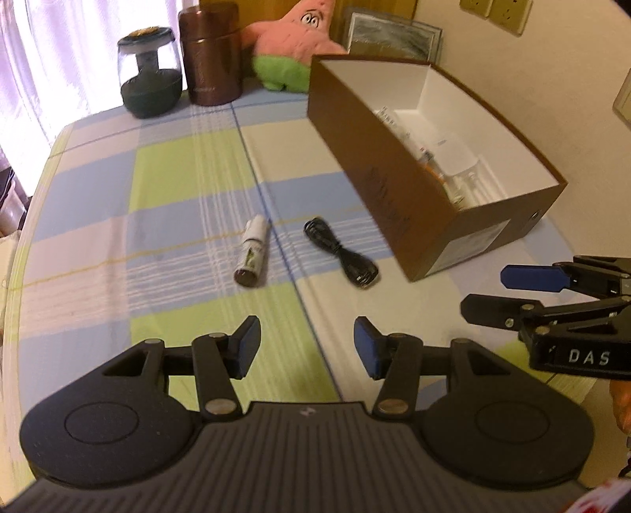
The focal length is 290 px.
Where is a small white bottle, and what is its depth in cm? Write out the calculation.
Pixel: (251, 257)
Edges: (242, 248), (266, 254)
Apparent span = √((266 - 242)² + (254 - 248)²) = 25 px
Actual span ≈ 2.6 cm
Depth = focal length · actual span / apparent span = 290 · 2.6 / 25 = 30.2 cm
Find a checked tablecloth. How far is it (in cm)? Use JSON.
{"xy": [166, 205], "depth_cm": 33.9}
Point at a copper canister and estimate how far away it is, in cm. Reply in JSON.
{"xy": [211, 53], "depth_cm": 40.2}
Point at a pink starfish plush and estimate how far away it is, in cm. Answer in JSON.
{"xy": [294, 40], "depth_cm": 42.1}
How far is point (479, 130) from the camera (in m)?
0.395
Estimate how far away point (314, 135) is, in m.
0.444
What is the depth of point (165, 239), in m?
0.312
